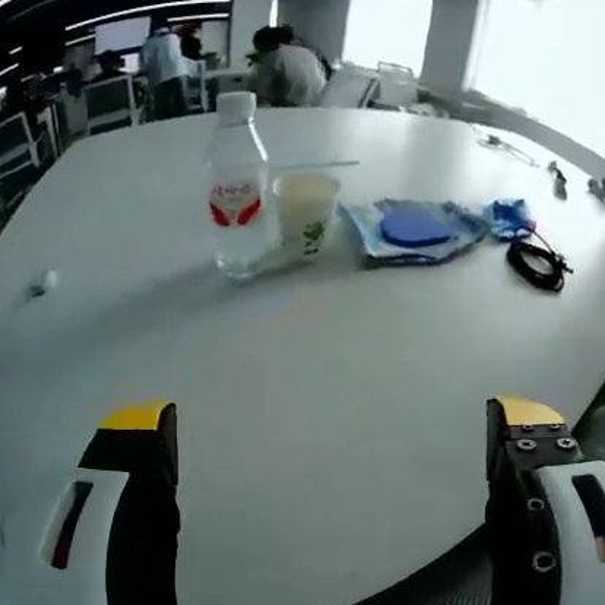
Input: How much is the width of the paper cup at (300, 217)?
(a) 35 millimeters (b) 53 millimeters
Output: (b)
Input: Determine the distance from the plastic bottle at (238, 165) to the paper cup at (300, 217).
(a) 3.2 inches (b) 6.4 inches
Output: (a)
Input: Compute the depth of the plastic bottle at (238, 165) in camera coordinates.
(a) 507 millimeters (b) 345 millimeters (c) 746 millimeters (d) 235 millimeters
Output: (d)
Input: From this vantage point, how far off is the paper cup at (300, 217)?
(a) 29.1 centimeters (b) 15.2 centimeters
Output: (a)
